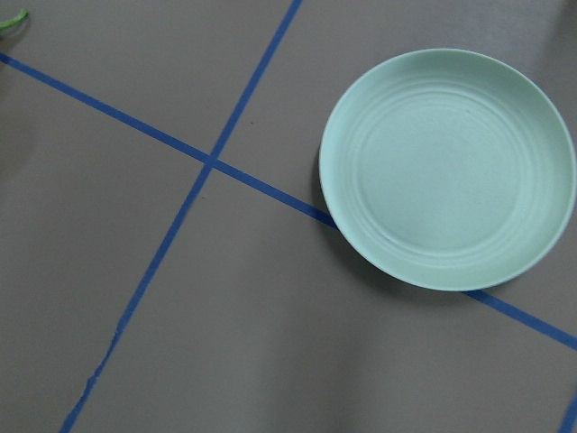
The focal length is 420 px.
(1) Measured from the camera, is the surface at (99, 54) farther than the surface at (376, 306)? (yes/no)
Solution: yes
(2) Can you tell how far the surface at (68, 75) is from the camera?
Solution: Somewhere near 490 mm.
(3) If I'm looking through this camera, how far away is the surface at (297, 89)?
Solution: Its depth is about 447 mm.
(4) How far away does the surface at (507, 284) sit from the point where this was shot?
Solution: 391 mm, roughly.
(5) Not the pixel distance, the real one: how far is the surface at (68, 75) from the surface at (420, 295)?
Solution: 466 mm or so.
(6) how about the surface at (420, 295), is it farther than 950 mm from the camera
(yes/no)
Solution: no
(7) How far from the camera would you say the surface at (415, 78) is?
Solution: The surface at (415, 78) sits about 415 mm away.
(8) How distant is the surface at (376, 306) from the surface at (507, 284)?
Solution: About 123 mm apart.
